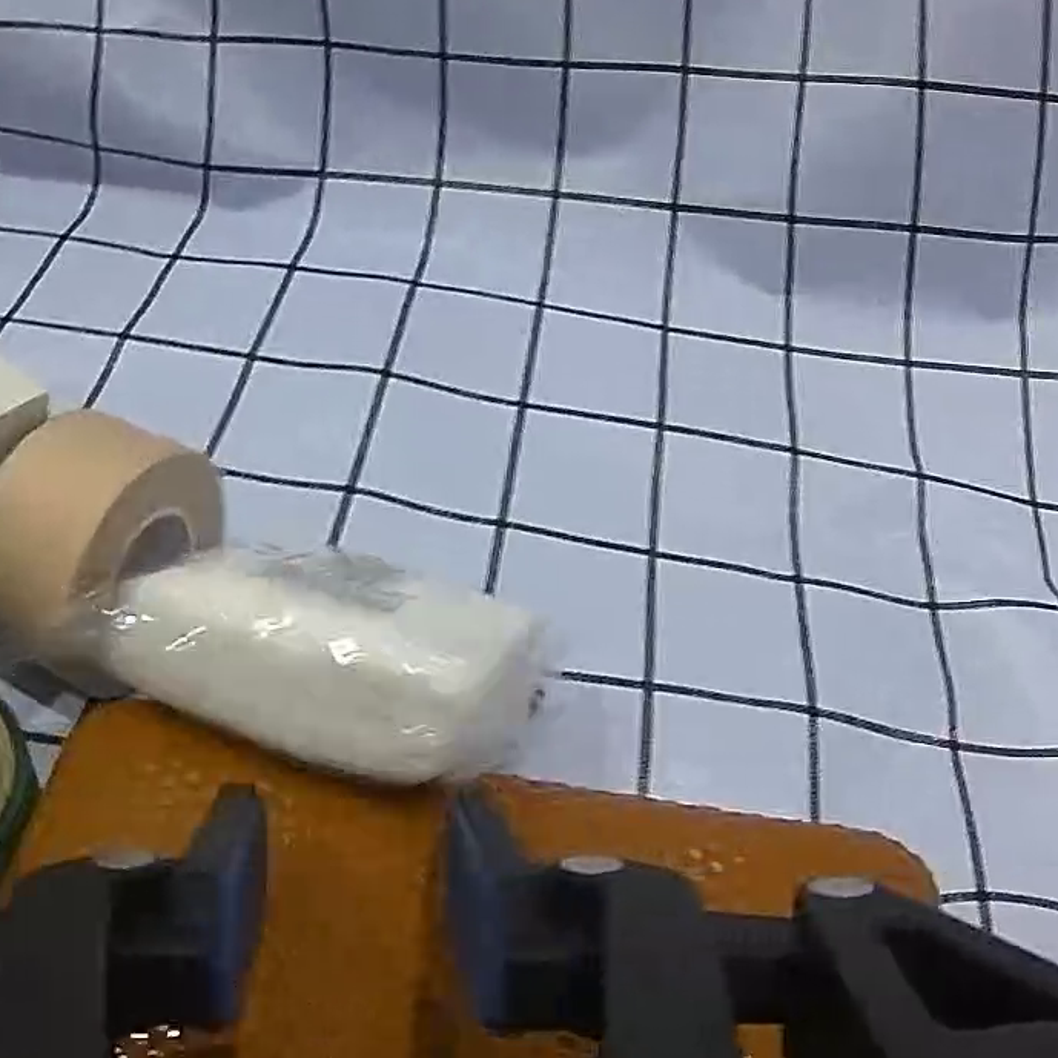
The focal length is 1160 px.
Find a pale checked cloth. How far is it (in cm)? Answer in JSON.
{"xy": [716, 212], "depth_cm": 30.7}
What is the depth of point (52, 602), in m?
0.185
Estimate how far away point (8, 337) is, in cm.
29.3
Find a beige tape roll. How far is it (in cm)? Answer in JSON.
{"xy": [86, 542], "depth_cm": 18.5}
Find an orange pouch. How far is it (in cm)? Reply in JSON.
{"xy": [639, 826], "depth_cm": 17.9}
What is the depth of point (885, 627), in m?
0.239
